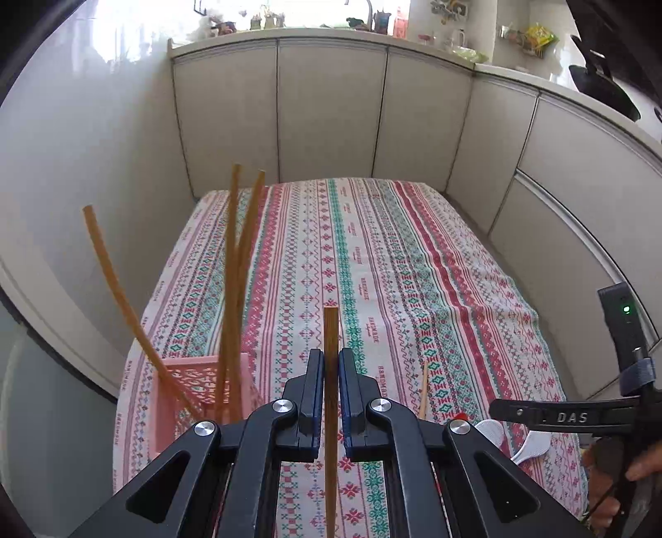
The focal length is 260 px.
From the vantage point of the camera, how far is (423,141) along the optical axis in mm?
934

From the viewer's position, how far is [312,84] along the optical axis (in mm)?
712

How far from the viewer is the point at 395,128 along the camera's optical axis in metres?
0.882

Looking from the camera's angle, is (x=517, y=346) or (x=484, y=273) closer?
(x=517, y=346)

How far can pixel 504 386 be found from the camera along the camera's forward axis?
0.855ft

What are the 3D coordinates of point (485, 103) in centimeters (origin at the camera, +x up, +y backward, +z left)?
(76.4, -68.3, -62.4)

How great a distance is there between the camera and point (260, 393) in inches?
9.83

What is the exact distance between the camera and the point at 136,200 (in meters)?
0.540

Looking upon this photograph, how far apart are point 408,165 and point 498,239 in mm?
514

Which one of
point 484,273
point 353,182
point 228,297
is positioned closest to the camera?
point 228,297

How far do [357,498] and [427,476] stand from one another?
0.202 metres

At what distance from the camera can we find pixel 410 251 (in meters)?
0.424

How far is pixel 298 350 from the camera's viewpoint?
11.26 inches

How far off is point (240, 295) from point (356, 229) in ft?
1.138

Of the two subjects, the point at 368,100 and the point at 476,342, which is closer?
the point at 476,342

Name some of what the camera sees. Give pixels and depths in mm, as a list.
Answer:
- wooden chopstick (331, 327): 116 mm
- pink perforated basket (188, 386): 187 mm
- patterned tablecloth (372, 257): 408 mm

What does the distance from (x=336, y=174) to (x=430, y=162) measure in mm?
447

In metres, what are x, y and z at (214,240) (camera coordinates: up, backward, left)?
(0.091, -0.416, 0.212)
